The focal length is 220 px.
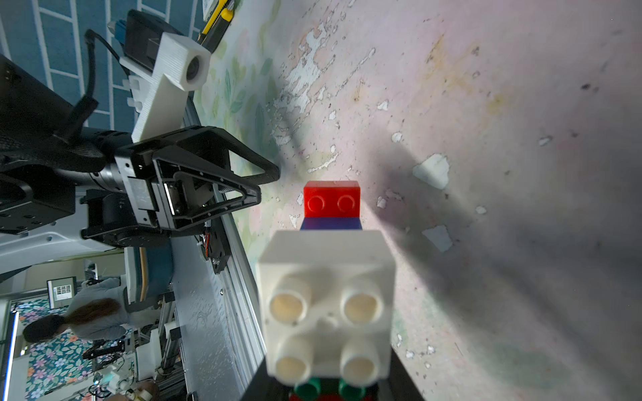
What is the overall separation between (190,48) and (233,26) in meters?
0.207

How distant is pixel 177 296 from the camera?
0.689m

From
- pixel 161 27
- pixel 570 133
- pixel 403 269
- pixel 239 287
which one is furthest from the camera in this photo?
pixel 239 287

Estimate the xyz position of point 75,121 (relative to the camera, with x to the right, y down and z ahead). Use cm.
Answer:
(-19.7, -6.2, 17.8)

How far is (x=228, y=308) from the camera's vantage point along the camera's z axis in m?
0.362

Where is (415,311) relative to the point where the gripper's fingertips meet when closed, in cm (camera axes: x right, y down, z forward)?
(5.6, 1.0, 4.5)

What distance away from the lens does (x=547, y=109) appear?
9.6 centimetres

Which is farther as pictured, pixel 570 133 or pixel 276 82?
pixel 276 82

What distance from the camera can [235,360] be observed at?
353 millimetres

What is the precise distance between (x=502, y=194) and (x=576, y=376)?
74mm

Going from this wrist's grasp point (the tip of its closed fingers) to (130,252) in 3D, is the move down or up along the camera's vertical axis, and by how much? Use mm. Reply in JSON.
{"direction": "down", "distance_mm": 77}

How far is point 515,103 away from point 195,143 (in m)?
0.236

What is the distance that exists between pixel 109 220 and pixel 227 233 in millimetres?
140

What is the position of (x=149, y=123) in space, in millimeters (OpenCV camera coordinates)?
(-144, -64, 186)

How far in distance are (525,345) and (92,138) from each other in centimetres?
32.6

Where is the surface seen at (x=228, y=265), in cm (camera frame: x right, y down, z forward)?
(-15.5, 8.9, 36.5)

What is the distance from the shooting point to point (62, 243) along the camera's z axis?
29.7 cm

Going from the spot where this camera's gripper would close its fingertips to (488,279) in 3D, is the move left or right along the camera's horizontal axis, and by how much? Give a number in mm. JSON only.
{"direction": "right", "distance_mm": 81}

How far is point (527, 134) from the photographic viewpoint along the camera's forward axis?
0.101 meters

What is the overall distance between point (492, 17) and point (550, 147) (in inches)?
2.55

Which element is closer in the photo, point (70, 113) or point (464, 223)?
point (464, 223)

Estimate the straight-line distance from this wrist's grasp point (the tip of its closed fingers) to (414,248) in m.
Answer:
0.076

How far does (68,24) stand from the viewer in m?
0.389

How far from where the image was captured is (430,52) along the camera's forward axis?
13.0cm

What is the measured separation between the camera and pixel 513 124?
10.4 cm

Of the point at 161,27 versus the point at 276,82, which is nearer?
the point at 161,27

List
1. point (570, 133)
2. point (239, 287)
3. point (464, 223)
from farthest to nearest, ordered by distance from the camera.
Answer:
point (239, 287) → point (464, 223) → point (570, 133)
